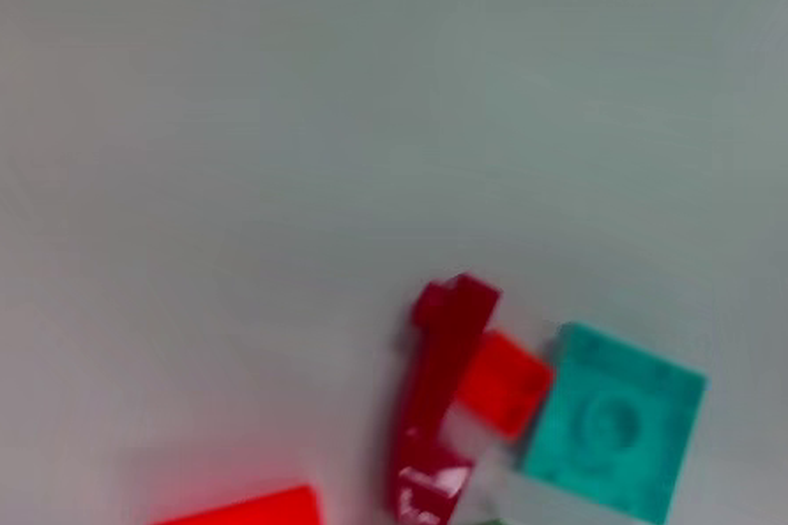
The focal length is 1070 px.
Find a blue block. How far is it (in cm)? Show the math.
Location: (610, 437)
Edges: (590, 499), (636, 348)
Apparent span = sqrt((636 - 590)^2 + (499 - 348)^2) = 158 px
Actual span: about 3.1 cm
Depth = focal length * actual span / apparent span = 1070 * 3.1 / 158 = 21.0 cm
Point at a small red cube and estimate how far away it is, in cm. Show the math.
Location: (504, 388)
Edges: (479, 417), (525, 350)
Apparent span = sqrt((525 - 479)^2 + (417 - 350)^2) = 81 px
Actual span: about 1.6 cm
Depth = focal length * actual span / apparent span = 1070 * 1.6 / 81 = 21.1 cm
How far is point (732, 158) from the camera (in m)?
0.251
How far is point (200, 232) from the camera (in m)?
0.220
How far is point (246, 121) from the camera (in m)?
0.227
